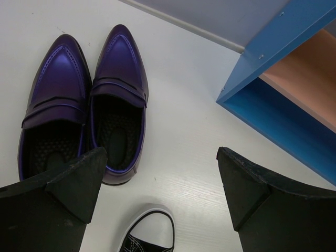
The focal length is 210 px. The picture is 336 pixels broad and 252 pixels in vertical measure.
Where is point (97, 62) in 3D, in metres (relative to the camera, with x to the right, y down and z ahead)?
(-0.144, -0.133, 0.409)

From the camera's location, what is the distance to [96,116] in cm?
31.6

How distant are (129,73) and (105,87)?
61 millimetres

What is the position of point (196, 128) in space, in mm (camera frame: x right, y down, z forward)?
(58, -1, 431)

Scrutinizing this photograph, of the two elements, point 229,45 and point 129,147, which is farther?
point 229,45

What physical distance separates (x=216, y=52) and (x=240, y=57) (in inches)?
2.49

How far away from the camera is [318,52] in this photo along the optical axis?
15.05 inches

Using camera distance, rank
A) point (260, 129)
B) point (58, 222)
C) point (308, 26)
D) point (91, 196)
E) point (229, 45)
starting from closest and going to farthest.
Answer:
1. point (58, 222)
2. point (91, 196)
3. point (308, 26)
4. point (260, 129)
5. point (229, 45)

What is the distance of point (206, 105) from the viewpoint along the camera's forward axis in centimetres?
45.2

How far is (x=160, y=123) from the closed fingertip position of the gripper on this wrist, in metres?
0.263

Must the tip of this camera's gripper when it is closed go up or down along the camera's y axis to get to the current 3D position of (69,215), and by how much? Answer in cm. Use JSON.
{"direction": "down", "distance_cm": 2.6}

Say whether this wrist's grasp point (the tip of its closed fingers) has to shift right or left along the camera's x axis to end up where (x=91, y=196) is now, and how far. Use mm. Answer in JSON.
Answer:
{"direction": "left", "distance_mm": 41}

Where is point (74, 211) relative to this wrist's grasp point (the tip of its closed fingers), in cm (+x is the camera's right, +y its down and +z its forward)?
(-4.2, 2.5, -4.7)

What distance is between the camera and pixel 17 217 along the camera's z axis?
6.5cm

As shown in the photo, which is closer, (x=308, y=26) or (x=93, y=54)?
(x=308, y=26)

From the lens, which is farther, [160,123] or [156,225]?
[160,123]

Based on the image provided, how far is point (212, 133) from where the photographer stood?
0.438 m

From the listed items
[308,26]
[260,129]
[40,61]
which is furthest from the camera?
[260,129]

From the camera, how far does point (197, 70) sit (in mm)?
472

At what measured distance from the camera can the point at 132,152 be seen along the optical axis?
33.6 cm

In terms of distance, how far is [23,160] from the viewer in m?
0.267

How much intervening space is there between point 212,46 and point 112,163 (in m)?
0.369

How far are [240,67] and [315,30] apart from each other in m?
0.197

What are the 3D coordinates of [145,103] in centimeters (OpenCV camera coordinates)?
(-4.0, -4.2, 34.5)

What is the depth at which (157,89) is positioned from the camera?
16.91 inches

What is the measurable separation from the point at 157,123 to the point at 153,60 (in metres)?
0.144

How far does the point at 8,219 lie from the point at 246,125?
1.534 ft
